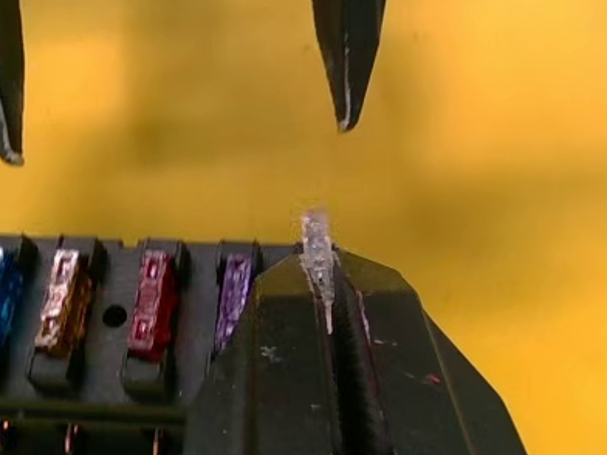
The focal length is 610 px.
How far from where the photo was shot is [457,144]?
171 mm

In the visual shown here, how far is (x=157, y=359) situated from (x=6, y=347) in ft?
0.101

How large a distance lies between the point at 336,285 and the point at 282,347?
0.022 m

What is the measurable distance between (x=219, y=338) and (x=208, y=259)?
0.064 feet

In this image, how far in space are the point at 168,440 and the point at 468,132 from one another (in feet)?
0.377

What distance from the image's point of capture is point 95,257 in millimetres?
117

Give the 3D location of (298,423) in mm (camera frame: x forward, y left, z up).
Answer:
(60, 1, -20)

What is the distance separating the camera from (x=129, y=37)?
0.632 feet

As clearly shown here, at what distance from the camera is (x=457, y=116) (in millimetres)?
176

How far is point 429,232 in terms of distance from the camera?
156 millimetres

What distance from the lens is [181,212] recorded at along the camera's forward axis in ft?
0.522

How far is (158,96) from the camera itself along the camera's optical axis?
0.181 m

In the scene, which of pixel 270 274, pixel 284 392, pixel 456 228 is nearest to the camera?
pixel 284 392

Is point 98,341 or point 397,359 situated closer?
point 397,359

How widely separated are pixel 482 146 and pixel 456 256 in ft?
0.120

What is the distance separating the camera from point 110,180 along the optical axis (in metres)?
0.165

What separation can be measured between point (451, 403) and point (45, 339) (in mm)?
72

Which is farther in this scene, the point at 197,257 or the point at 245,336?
the point at 197,257

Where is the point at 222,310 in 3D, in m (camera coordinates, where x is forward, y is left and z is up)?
(0.110, 0.015, -0.015)

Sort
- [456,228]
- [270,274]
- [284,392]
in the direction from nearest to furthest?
[284,392]
[270,274]
[456,228]

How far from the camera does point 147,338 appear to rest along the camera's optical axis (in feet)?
0.341

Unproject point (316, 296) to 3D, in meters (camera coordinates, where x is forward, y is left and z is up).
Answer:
(0.082, -0.002, -0.009)
